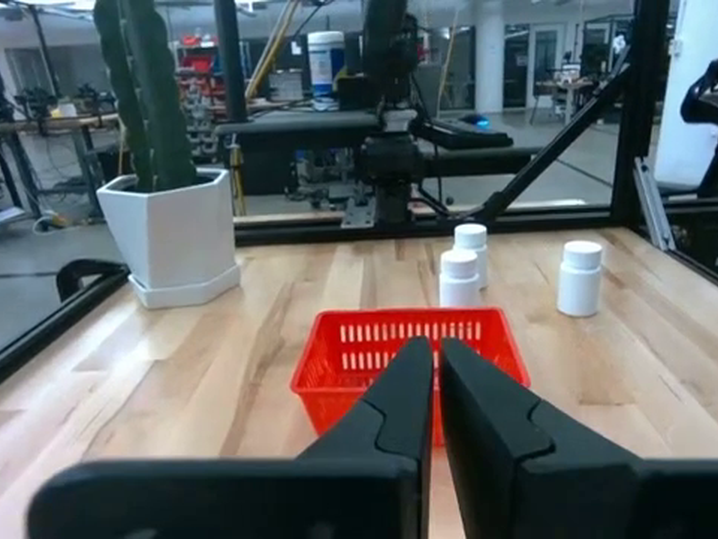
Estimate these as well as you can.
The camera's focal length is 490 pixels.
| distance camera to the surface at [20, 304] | 98.4 inches |
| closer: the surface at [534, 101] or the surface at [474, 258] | The surface at [474, 258] |
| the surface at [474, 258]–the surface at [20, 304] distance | 106.8 inches |
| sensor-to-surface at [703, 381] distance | 15.0 inches |
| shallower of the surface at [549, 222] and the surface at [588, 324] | The surface at [588, 324] |
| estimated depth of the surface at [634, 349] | 17.0 inches |
